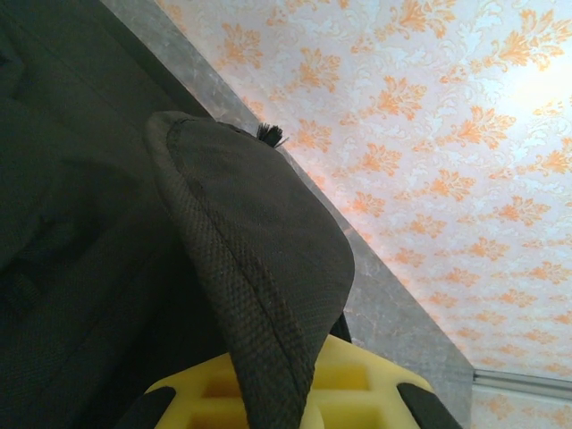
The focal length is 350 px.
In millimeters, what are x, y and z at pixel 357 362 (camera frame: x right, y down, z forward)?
(15, 30, 71)

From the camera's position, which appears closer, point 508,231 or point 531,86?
point 531,86

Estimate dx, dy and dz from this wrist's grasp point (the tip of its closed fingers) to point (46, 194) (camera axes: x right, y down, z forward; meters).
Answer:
(-0.116, -0.045, 0.076)

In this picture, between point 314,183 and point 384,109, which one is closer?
point 384,109

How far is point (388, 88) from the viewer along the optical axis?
0.377 metres

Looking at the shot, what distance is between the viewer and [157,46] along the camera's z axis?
36.5cm

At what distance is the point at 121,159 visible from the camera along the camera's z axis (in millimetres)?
204

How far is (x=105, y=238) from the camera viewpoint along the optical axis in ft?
0.559

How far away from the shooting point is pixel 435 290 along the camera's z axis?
65.4 cm

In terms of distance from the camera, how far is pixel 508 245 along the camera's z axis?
49.5cm

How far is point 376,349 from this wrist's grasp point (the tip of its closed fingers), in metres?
0.514

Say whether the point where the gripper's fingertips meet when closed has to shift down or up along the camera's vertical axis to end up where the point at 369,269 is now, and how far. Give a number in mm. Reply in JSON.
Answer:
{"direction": "down", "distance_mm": 54}

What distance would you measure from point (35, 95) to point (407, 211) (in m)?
0.460

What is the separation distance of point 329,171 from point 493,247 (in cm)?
26.5

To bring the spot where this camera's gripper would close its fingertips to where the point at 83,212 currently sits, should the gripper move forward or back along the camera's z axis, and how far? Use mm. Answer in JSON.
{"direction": "forward", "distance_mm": 82}

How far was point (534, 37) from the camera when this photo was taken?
0.295m

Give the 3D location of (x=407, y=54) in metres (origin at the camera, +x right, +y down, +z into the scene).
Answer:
(0.124, -0.157, 0.343)

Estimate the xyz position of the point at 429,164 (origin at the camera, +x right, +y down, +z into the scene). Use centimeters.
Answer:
(18.4, -6.4, 43.5)

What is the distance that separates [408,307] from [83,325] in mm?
609

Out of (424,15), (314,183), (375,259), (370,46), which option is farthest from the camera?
(375,259)

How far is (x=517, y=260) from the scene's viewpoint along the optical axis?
513mm

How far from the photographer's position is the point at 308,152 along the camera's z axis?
1.607 feet

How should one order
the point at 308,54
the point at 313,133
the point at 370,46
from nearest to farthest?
the point at 370,46 < the point at 308,54 < the point at 313,133

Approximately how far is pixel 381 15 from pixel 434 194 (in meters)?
0.244

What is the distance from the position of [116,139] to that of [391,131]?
31.4 centimetres

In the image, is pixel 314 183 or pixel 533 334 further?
pixel 533 334

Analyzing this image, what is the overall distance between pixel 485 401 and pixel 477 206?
2.059 ft
